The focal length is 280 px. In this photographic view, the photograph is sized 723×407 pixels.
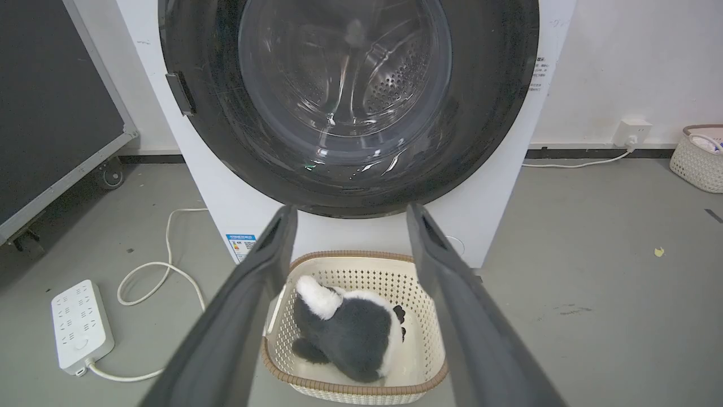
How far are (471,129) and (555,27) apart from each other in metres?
0.16

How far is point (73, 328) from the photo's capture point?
22.89 inches

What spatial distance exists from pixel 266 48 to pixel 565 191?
99.4 centimetres

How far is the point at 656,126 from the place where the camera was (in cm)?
95.8

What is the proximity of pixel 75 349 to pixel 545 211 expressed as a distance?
124.6cm

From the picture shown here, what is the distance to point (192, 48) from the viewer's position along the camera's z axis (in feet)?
1.20

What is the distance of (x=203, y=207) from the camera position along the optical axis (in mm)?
934

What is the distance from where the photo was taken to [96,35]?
89.8 cm

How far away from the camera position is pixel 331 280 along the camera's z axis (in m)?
0.59

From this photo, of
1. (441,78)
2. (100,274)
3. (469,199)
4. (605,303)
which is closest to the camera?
(441,78)

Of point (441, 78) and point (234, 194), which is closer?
point (441, 78)

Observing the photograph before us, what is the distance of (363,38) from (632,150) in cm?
115.8

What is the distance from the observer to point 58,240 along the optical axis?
0.85 m

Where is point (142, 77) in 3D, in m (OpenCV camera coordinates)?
(-0.802, -0.443, 0.984)

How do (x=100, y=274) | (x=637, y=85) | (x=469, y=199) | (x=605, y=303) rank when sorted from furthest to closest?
(x=637, y=85)
(x=100, y=274)
(x=605, y=303)
(x=469, y=199)

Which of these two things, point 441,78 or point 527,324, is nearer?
point 441,78

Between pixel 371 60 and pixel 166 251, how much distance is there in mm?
779

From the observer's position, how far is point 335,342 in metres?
0.47

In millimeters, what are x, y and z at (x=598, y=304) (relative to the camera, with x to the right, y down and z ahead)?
(542, 243, 602)

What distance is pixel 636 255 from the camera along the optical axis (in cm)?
69.5

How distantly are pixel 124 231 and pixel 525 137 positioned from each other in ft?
3.72

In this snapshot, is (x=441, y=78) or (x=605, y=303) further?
(x=605, y=303)

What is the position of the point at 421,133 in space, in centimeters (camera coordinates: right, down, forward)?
(10.1, -10.3, 44.9)
